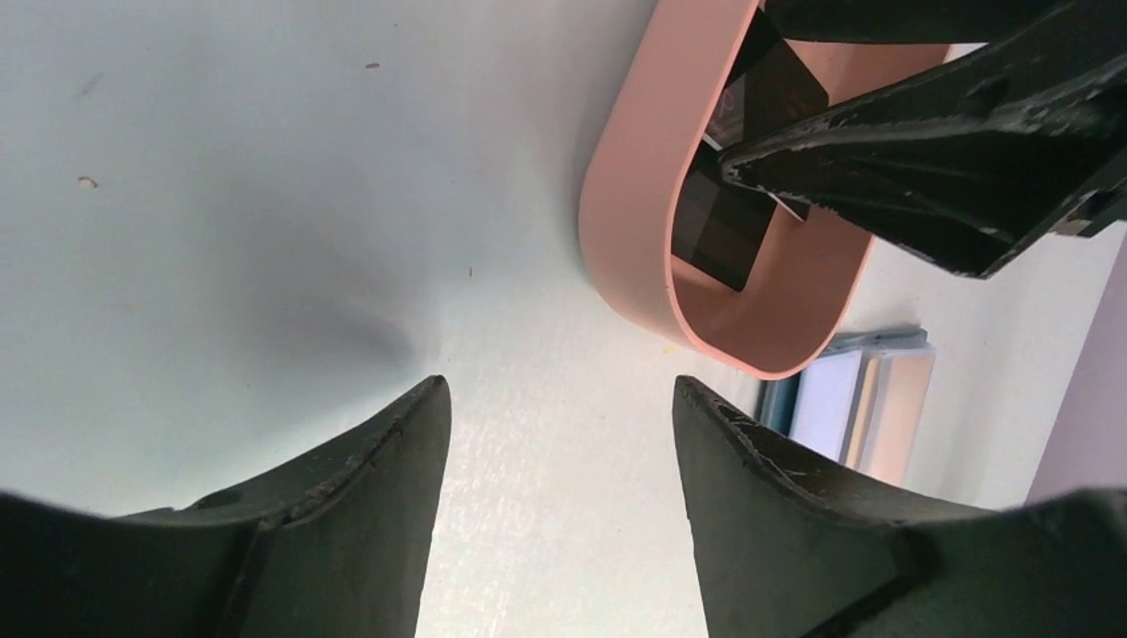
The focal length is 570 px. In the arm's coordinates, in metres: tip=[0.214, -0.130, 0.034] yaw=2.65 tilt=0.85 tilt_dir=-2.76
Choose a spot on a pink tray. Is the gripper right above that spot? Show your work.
Pink tray: at (764, 326)
Where the gripper would land: (502, 359)
Offset right in the image ≈ 0.096 m
Offset up in the image ≈ -0.001 m
Image right, in the arm's axes = (cos(yaw), sin(yaw)) = (cos(2.65), sin(2.65)) = (-0.882, 0.472)
Image up, in the arm's axes = (-sin(yaw), cos(yaw)) = (-0.472, -0.882)
Move = offset right × image right + offset up × image up = 0.096 × (-0.882, 0.472) + (-0.001) × (-0.472, -0.882) = (-0.084, 0.046) m
Goal = tip + move = (0.214, -0.130) + (-0.084, 0.046) = (0.130, -0.084) m
Distance to move = √((-0.084)² + 0.046²) = 0.096 m
Lined up (within 0.02 m)? 0.096 ≥ 0.02, so no
